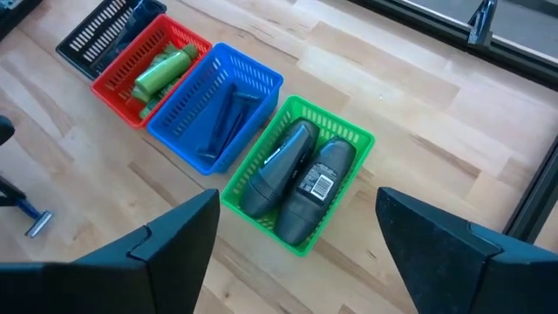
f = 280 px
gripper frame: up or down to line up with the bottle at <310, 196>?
Shift down.
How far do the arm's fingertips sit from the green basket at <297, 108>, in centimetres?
25.1 cm in a straight line.
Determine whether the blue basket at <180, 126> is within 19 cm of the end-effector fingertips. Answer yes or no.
no
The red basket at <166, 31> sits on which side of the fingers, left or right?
Easy: left.
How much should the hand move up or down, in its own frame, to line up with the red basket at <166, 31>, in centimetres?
It's 8.5 cm up.
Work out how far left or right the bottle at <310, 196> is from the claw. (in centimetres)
Probably 2.1 cm right.
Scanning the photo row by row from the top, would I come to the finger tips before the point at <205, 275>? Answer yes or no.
Yes.
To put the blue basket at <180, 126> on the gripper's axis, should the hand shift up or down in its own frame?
Move the gripper down.
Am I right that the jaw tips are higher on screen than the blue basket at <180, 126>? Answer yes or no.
No.
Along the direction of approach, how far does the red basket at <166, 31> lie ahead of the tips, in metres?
Something like 0.379 m.
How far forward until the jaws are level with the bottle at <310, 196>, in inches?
About 6.3 in.
